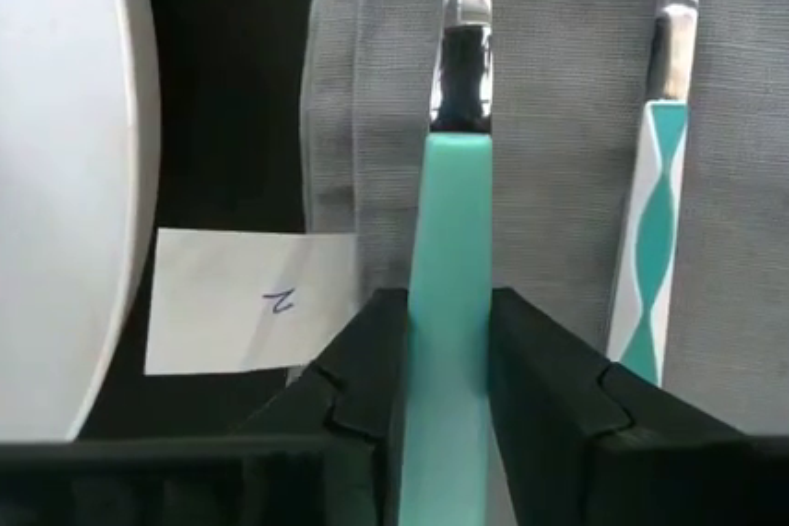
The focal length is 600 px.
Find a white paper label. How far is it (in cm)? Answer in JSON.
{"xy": [253, 301], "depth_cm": 10.8}
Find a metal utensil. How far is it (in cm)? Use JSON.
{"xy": [659, 155], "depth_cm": 10.1}
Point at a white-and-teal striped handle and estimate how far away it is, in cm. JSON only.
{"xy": [638, 322], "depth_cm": 10.6}
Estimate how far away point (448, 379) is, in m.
0.097
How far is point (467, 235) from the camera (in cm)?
9.6
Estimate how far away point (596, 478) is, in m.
0.061
